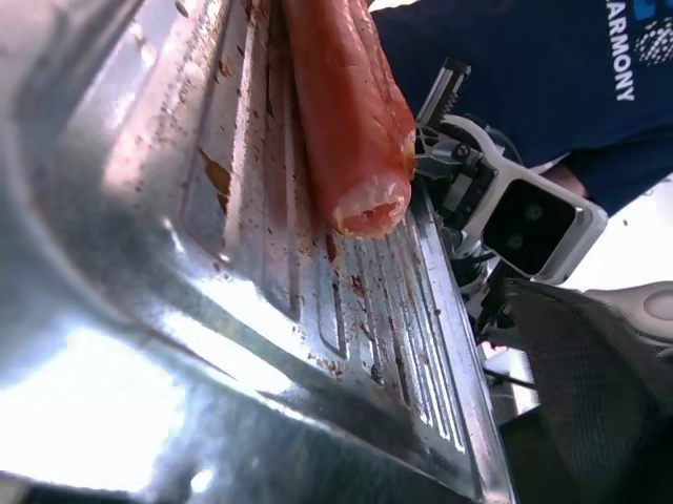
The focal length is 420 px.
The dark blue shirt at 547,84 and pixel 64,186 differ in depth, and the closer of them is pixel 64,186.
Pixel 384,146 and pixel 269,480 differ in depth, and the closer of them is pixel 269,480.
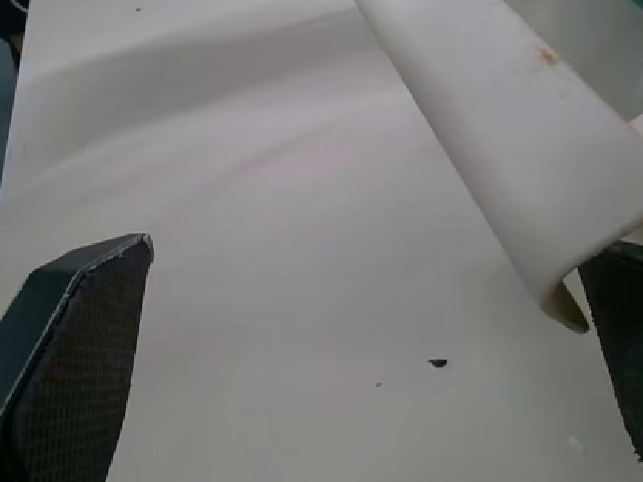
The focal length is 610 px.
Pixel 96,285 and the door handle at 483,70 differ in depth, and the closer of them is pixel 96,285.
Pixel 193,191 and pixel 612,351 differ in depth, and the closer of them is pixel 612,351.
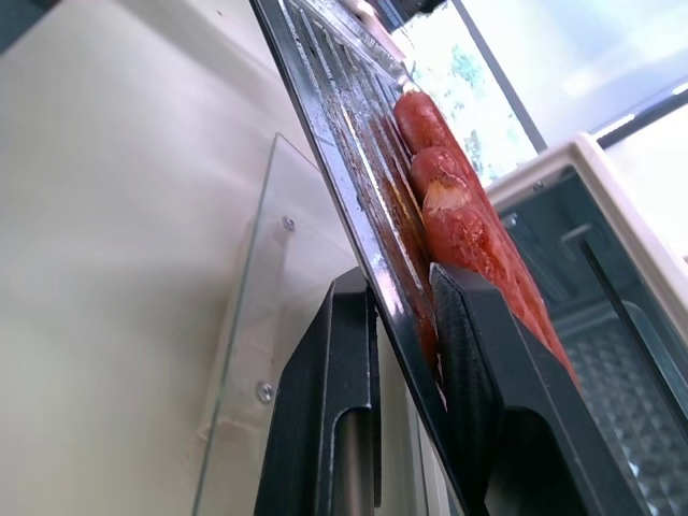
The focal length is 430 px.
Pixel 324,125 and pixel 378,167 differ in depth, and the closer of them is pixel 324,125.
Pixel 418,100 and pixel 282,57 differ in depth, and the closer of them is pixel 282,57.
